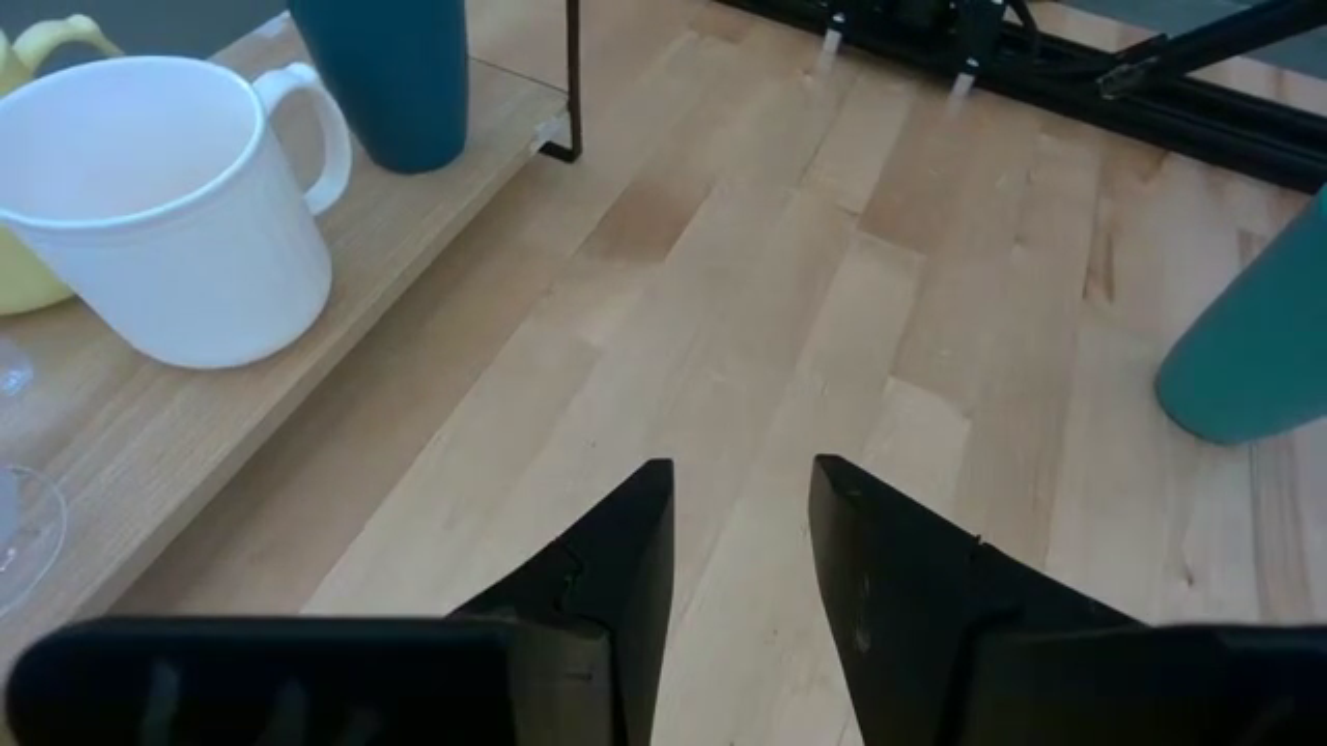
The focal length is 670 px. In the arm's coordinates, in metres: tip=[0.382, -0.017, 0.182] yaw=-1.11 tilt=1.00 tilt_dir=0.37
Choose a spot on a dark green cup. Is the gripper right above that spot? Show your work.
Dark green cup: pixel (1255, 330)
Going straight down, the gripper lands at: (631, 722)
Gap right in the picture ≈ 0.278 m
Gap up in the picture ≈ 0.153 m
Picture right, in the arm's axes = (cos(yaw), sin(yaw)) = (cos(-1.11), sin(-1.11)) = (0.445, -0.896)
Picture up, in the arm's axes = (-sin(yaw), cos(yaw)) = (0.896, 0.445)
Move = gap right × picture right + gap up × picture up = 0.278 × (0.445, -0.896) + 0.153 × (0.896, 0.445) = (0.261, -0.181) m
Goal = tip + move = (0.382, -0.017) + (0.261, -0.181) = (0.643, -0.198) m
Distance to move = √(0.261² + (-0.181)²) = 0.318 m
Lined up (within 0.02 m)? 0.318 ≥ 0.02, so no
